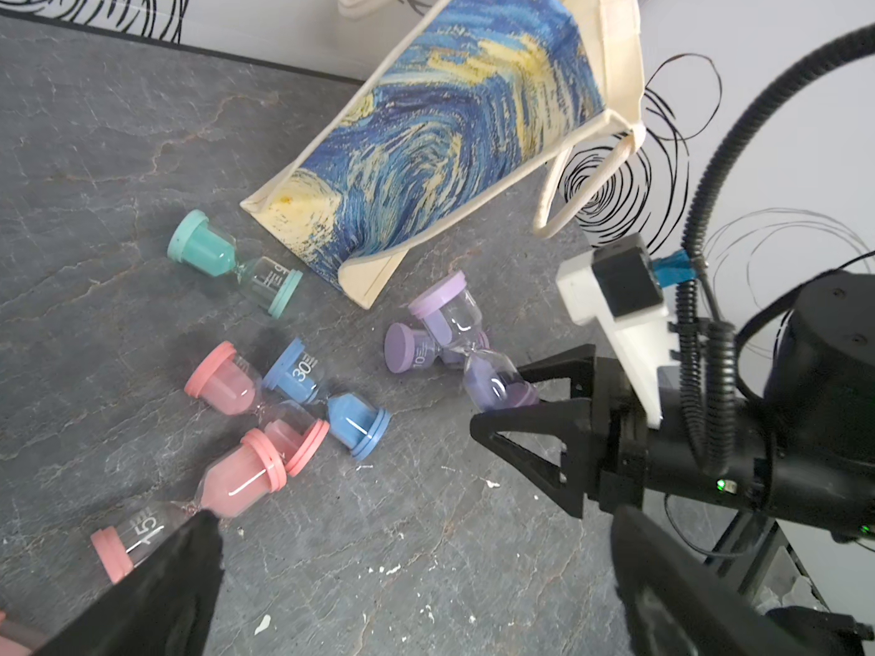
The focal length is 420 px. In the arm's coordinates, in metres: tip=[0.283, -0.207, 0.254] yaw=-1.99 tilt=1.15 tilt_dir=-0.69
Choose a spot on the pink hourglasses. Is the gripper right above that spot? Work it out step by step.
Pink hourglasses: at (233, 484)
Spot straight below the gripper: (219, 568)
Gap right in the image ≈ -0.006 m (measured in the arm's xy plane; from this camera angle, the point appears right of the landing spot)
Gap up in the image ≈ 0.043 m
Image right, in the arm's axes = (cos(yaw), sin(yaw)) = (cos(-1.99), sin(-1.99)) = (-0.407, -0.913)
Image up, in the arm's axes = (-sin(yaw), cos(yaw)) = (0.913, -0.407)
Move = gap right · image right + gap up · image up = -0.006 · (-0.407, -0.913) + 0.043 · (0.913, -0.407) = (0.042, -0.012) m
Goal = tip + move = (0.283, -0.207) + (0.042, -0.012) = (0.325, -0.219) m
Distance to move = √(0.042² + (-0.012)²) = 0.044 m
Lined up (within 0.02 m)? 0.044 ≥ 0.02, so no
